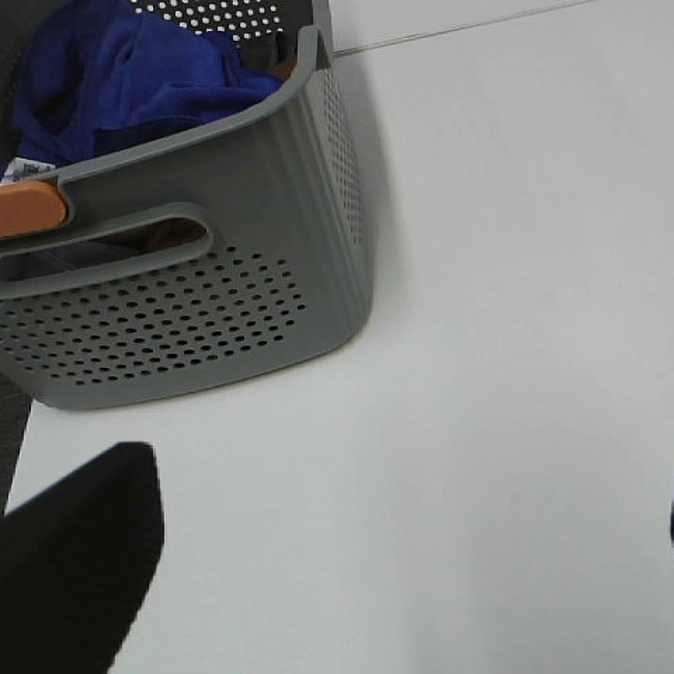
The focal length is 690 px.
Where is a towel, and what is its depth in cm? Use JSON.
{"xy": [120, 77], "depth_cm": 53.4}
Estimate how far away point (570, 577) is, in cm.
34.6
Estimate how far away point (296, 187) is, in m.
0.347
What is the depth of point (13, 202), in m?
0.300
